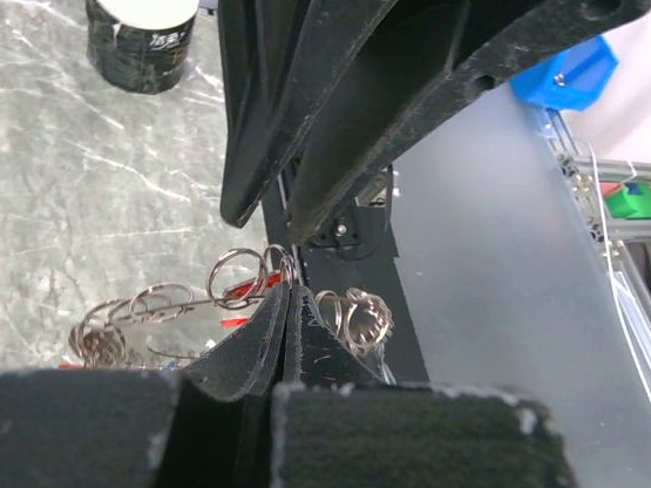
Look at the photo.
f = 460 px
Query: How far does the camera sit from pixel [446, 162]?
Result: It's roughly 65.6 centimeters from the lens.
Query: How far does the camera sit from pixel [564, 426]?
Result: It's roughly 54.9 centimeters from the lens.
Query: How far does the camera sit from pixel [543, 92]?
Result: It's roughly 77.6 centimeters from the lens.
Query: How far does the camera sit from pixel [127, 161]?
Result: It's roughly 45.6 centimeters from the lens.
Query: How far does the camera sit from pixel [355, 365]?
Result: It's roughly 8.5 centimeters from the lens.
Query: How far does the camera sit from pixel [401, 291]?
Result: It's roughly 52.6 centimeters from the lens.
